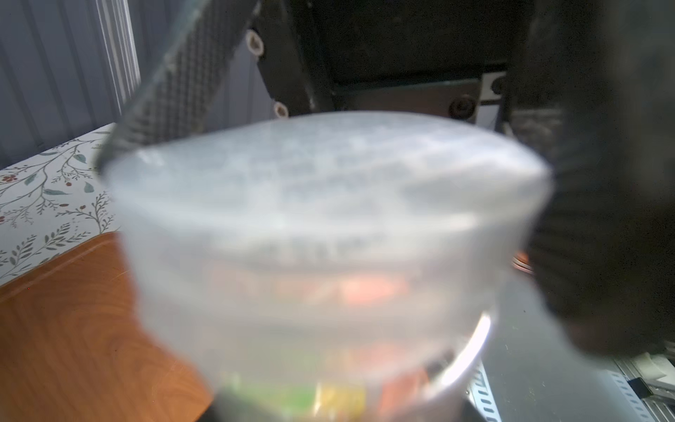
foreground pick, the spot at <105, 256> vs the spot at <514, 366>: spot at <105, 256>
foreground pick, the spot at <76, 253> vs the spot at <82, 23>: spot at <76, 253>
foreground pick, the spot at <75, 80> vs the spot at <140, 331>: spot at <140, 331>
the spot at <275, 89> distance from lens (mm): 87
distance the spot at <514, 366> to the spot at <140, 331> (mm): 609
